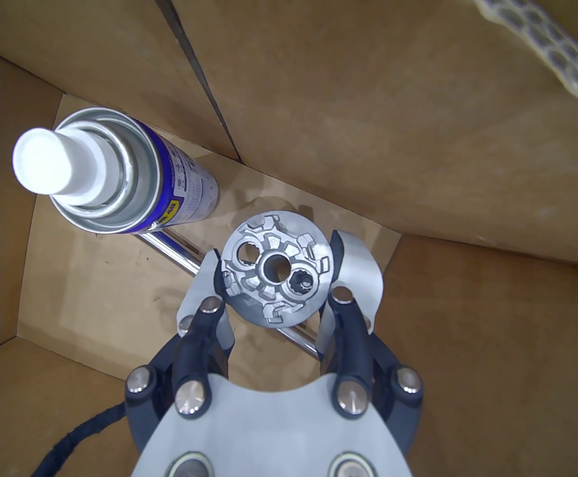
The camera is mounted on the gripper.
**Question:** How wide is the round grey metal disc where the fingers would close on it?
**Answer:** Roughly 54 mm.

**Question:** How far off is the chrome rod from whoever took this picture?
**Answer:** Maybe 165 mm.

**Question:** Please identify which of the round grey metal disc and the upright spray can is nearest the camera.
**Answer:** That's the upright spray can.

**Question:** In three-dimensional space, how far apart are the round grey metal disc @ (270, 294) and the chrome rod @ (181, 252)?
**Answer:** Close to 96 mm.

